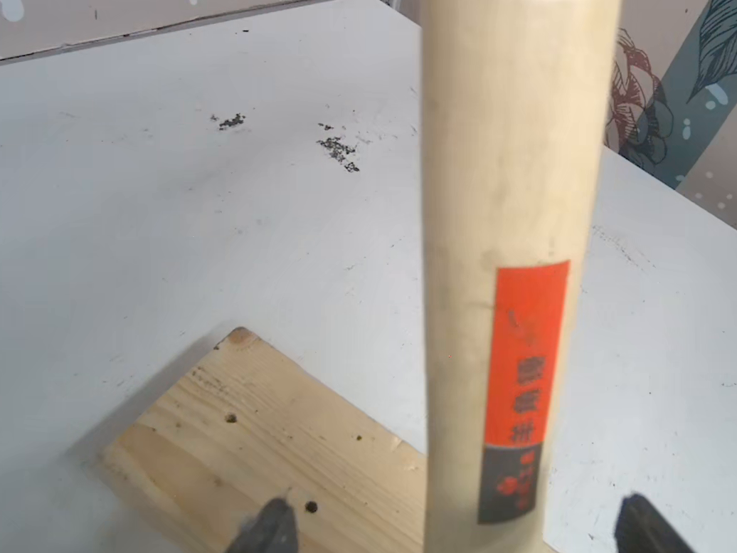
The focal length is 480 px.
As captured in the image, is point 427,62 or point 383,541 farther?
point 383,541

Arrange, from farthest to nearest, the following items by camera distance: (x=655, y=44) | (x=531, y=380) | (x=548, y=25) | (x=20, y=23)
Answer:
1. (x=655, y=44)
2. (x=20, y=23)
3. (x=531, y=380)
4. (x=548, y=25)

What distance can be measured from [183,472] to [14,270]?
0.175 metres

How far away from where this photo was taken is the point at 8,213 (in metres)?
0.339

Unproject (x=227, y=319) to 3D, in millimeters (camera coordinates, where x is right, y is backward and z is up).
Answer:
(-82, -316, -24)

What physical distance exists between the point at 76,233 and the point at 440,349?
0.315 meters

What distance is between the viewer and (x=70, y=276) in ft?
1.043

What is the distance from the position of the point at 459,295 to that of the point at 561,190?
0.025 meters

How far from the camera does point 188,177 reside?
1.262ft

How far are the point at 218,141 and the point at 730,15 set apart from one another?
51.9cm

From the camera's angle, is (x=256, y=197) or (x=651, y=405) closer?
(x=651, y=405)

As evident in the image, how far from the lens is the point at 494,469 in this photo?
0.324ft

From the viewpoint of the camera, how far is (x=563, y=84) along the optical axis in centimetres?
6.7

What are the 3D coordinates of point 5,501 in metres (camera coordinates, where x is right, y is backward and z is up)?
(-0.152, -0.245, -0.089)

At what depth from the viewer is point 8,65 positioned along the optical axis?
16.80 inches

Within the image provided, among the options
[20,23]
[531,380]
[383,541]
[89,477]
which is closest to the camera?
[531,380]

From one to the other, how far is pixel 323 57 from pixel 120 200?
0.275 metres

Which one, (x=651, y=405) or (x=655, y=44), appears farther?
(x=655, y=44)

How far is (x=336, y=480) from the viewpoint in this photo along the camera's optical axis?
0.225m

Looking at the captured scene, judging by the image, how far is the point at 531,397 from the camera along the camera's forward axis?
9.2 centimetres

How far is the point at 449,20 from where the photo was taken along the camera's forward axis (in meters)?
0.066

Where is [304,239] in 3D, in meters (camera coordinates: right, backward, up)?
(-0.043, -0.365, 0.026)

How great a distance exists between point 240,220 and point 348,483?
206mm
